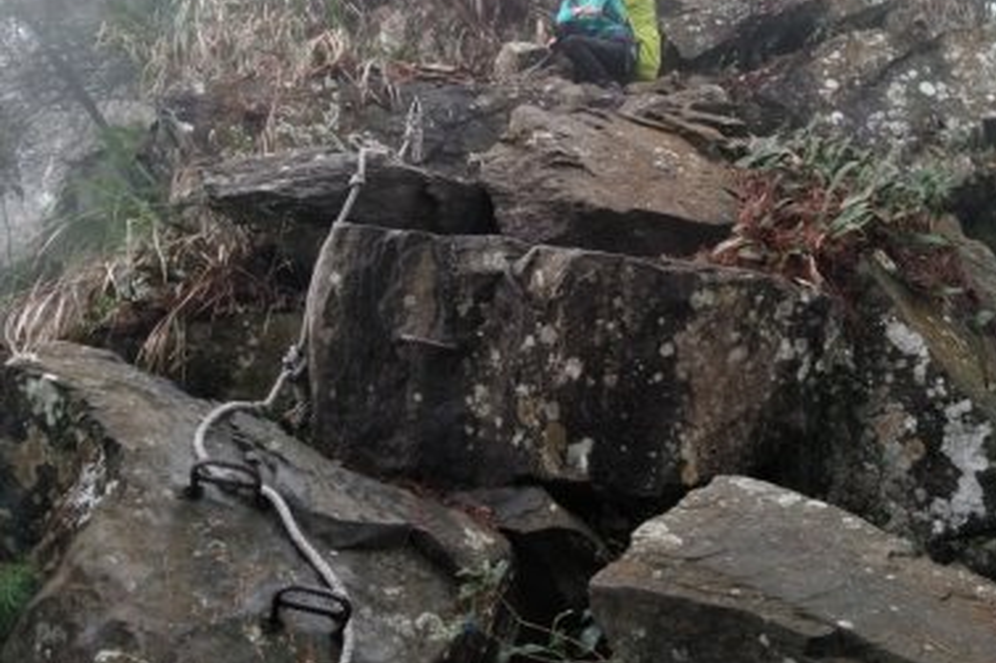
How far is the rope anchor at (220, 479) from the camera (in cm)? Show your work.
Endpoints: (183, 488), (263, 495)
Actual span: about 29.6 cm
Span in the image = sqrt((263 - 183)^2 + (495 - 488)^2) = 80 px
Focal length: about 1040 px
Depth = focal length * actual span / span in the image = 1040 * 29.6 / 80 = 384.8 cm
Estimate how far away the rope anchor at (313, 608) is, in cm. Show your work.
Endpoints: (267, 606), (351, 616)
Actual span: about 27.6 cm
Span in the image = sqrt((351 - 267)^2 + (616 - 606)^2) = 85 px
Depth = focal length * actual span / span in the image = 1040 * 27.6 / 85 = 337.7 cm
